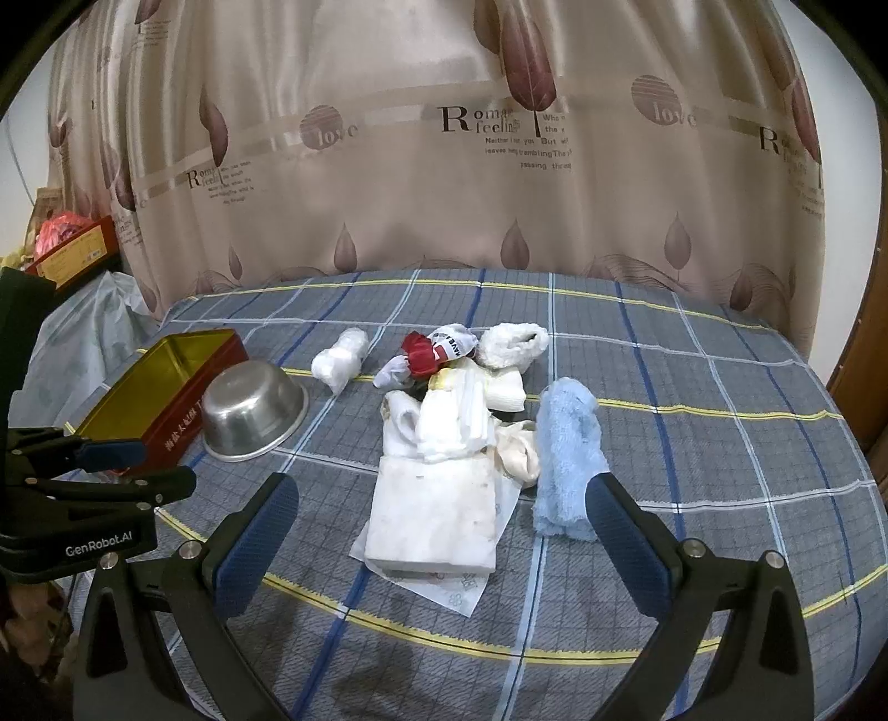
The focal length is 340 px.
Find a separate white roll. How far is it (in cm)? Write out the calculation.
Pixel: (341, 366)
Opposite edges: (331, 346), (359, 373)
Apparent size = sqrt((359 - 331)^2 + (373 - 346)^2) = 39 px
Actual size: about 3.9 cm
Depth = focal length * actual size / apparent size = 340 * 3.9 / 39 = 34.0 cm
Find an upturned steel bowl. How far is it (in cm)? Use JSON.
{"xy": [252, 411], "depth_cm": 27.3}
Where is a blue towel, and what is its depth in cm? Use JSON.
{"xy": [566, 461], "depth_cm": 19.4}
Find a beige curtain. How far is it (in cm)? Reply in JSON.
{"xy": [444, 156], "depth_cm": 42.3}
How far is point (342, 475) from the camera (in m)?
0.251
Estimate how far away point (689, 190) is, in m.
0.354
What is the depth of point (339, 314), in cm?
47.2
